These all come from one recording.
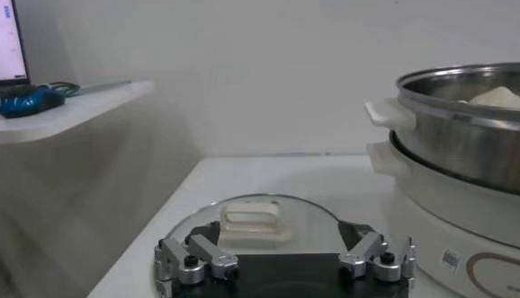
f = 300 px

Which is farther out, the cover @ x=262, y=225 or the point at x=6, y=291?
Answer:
point at x=6, y=291
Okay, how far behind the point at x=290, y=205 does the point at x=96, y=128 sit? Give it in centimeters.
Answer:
27.4
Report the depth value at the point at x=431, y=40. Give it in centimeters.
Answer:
59.5
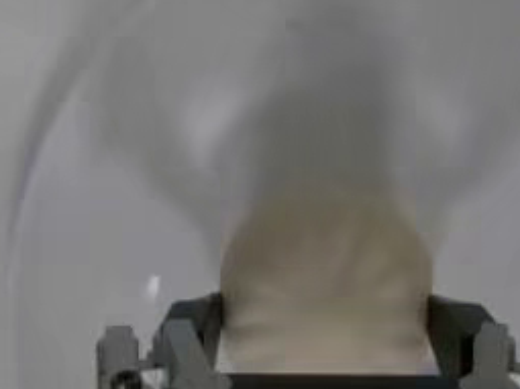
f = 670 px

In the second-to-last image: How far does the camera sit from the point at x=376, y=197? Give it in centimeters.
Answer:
52.0
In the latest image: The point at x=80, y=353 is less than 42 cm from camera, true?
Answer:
Yes
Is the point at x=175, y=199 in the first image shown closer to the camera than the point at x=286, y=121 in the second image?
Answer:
No
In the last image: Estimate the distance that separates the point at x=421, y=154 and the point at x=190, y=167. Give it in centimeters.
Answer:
9.1
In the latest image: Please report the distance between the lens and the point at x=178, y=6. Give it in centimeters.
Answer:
23.9
